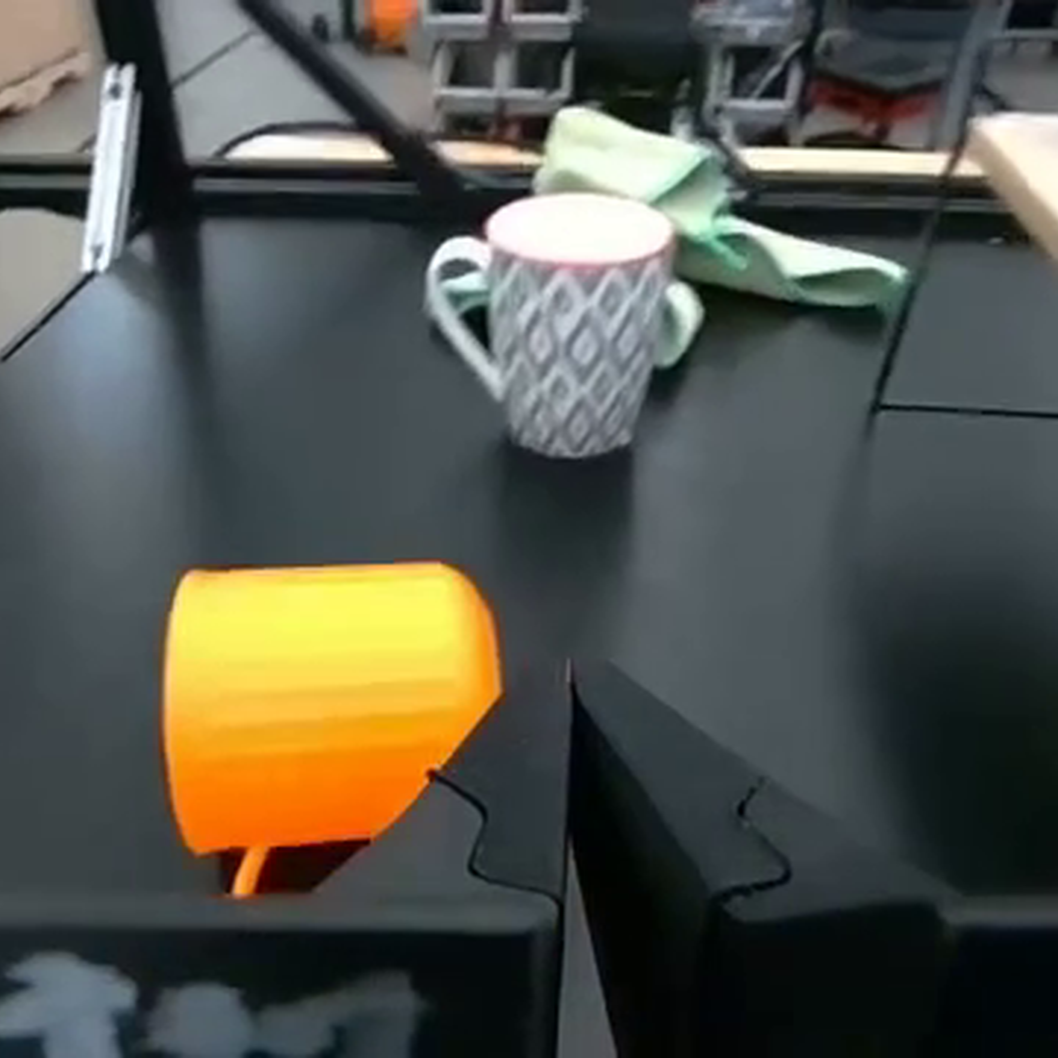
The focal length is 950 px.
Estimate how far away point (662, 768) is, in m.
0.075
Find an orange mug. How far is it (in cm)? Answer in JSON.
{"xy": [324, 700], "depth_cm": 25.7}
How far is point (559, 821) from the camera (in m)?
0.068
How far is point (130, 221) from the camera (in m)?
0.709
